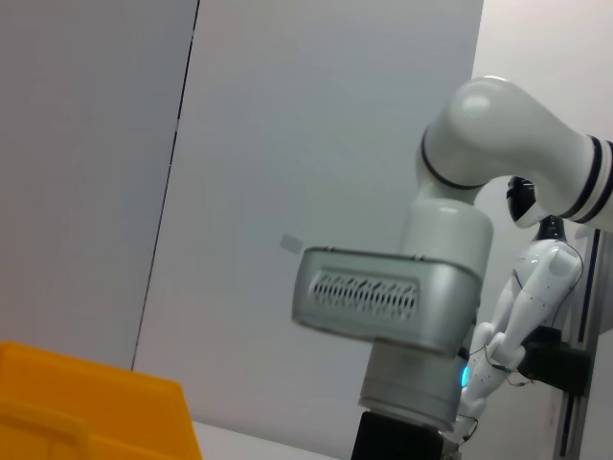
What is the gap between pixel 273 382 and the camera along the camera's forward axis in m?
0.801

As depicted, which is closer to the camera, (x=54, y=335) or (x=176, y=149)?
(x=54, y=335)

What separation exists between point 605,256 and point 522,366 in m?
0.443

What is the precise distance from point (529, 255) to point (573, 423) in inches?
21.39

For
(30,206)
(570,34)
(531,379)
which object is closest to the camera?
(30,206)

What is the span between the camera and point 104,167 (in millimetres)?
700

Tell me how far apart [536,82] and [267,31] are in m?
2.019

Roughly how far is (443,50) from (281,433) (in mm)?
561

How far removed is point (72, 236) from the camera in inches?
26.00

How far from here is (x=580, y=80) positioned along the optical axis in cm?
249.2

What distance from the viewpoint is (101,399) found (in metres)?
0.516

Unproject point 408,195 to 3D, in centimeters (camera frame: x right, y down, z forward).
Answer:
(14.5, -4.9, 78.3)

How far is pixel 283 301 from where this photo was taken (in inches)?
31.70

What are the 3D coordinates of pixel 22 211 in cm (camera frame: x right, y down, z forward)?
(-27.3, -2.1, 58.0)

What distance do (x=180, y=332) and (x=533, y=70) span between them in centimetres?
222.3

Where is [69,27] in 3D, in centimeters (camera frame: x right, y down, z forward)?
(-23.7, -21.1, 60.6)

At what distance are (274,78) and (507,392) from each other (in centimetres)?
192.2

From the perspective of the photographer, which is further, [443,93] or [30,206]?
[443,93]

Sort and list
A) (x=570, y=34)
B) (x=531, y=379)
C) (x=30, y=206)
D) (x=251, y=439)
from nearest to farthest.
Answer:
(x=30, y=206)
(x=251, y=439)
(x=531, y=379)
(x=570, y=34)

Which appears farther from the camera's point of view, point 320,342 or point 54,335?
point 320,342

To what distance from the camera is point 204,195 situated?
2.727 ft

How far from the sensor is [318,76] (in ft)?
2.669

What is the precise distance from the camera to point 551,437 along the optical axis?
1.888 metres
